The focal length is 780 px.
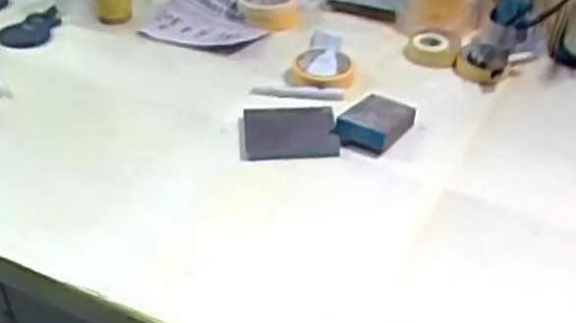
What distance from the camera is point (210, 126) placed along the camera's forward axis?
999 millimetres

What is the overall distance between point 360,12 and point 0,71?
0.51 meters

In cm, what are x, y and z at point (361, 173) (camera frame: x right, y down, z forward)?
(8.5, 1.4, 91.0)

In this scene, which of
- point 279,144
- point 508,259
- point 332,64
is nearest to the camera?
point 508,259

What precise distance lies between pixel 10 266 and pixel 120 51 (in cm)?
36.4

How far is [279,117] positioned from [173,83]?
0.16 m

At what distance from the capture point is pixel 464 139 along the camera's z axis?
0.97 m

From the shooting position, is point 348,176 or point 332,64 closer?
point 348,176

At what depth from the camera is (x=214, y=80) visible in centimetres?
102.2

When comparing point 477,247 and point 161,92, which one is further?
point 161,92

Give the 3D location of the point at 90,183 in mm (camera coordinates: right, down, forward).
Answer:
(-264, 29, 1057)

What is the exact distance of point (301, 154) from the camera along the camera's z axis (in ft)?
3.04

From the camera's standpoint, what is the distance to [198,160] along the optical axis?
3.413 ft

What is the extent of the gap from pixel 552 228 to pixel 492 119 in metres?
0.19

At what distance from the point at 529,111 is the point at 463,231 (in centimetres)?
24.3

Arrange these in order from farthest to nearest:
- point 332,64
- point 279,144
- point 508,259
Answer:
point 332,64 → point 279,144 → point 508,259

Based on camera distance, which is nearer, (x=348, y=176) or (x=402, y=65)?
(x=348, y=176)

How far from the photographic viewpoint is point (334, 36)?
1050 mm

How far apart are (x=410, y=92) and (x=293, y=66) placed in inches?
6.50

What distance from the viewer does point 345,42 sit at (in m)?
1.04

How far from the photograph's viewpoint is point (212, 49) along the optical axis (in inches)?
42.29

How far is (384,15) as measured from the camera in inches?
42.19

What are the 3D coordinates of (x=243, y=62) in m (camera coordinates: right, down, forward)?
(-0.060, -0.133, 1.055)
